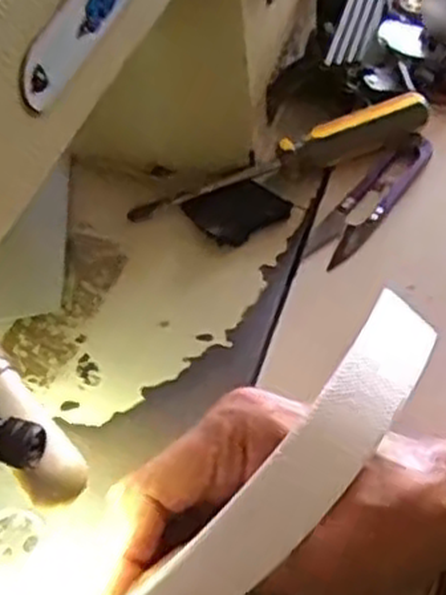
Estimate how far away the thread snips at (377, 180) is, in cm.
43.0
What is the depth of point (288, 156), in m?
0.430
